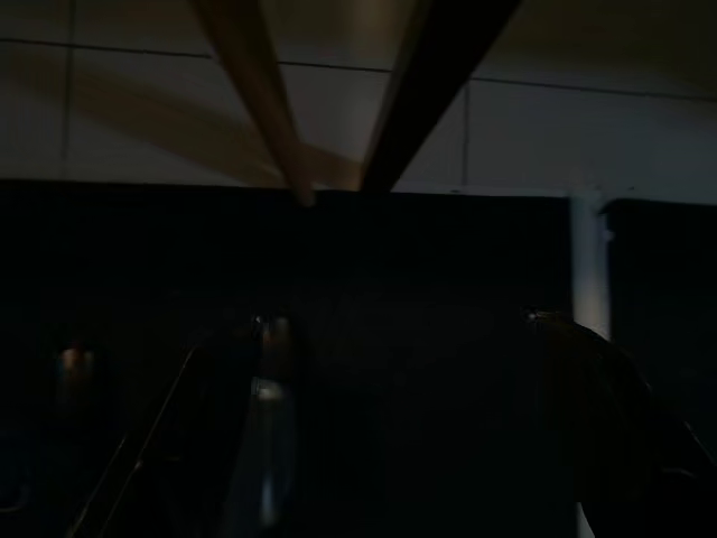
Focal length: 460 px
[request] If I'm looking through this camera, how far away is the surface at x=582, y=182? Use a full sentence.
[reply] The surface at x=582, y=182 has a depth from the camera of 70.7 centimeters.
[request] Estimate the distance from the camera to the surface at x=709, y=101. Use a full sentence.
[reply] The camera sees the surface at x=709, y=101 at a depth of 80.0 centimeters.
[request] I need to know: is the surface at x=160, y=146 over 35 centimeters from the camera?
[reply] Yes
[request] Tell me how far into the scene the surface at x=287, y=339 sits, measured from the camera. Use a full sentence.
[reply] The surface at x=287, y=339 has a depth from the camera of 62.9 centimeters.
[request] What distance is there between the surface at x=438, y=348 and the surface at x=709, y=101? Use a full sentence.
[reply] In the real scene, the surface at x=438, y=348 and the surface at x=709, y=101 are separated by 67.5 centimeters, point to point.
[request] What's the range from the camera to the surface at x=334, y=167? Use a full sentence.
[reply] The surface at x=334, y=167 lies at roughly 66.4 centimeters from the camera.
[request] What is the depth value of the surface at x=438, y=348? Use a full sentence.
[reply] The z-distance from the camera to the surface at x=438, y=348 is 65.2 centimeters.
